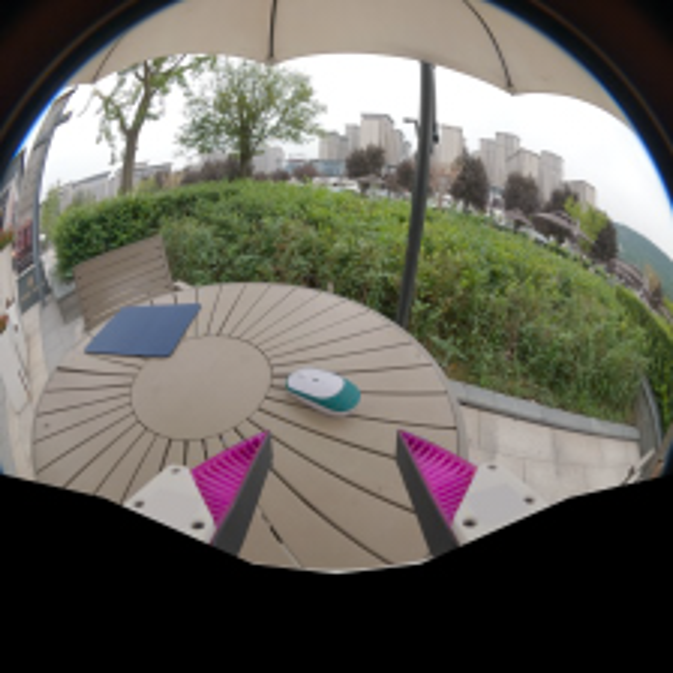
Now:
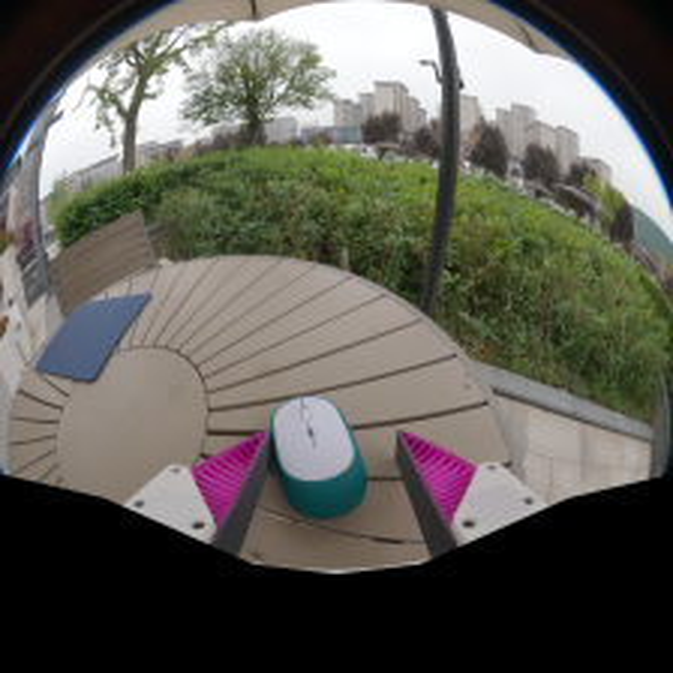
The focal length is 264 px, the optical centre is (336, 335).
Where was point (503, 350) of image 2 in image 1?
[472, 368]
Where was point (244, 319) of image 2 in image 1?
[281, 322]
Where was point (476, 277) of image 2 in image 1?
[445, 306]
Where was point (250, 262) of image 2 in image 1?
[273, 288]
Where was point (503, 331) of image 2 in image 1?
[471, 352]
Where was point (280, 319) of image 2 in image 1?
[305, 323]
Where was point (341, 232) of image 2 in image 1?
[327, 268]
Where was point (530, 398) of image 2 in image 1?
[499, 408]
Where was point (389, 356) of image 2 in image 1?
[373, 342]
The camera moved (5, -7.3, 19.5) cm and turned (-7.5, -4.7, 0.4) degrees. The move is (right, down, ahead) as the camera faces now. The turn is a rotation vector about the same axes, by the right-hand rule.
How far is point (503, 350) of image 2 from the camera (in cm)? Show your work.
In image 1: (472, 368)
Lens distortion: too large to triangulate
Estimated depth ≈ 130.9 cm
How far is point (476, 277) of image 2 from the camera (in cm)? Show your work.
In image 1: (445, 306)
Lens distortion: too large to triangulate
Estimated depth ≈ 122.9 cm
